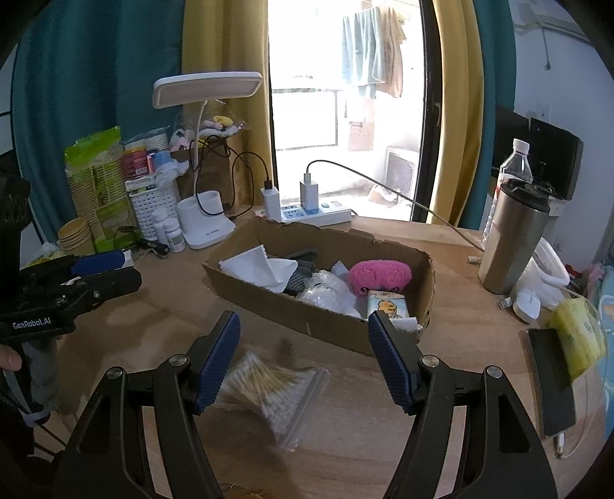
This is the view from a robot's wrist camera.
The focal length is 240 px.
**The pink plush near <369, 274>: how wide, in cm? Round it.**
4 cm

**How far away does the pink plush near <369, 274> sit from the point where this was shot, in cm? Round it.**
27 cm

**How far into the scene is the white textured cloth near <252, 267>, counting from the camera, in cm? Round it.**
27 cm

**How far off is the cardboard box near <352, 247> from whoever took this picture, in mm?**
309 mm

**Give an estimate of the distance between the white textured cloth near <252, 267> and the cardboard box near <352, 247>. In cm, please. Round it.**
13 cm

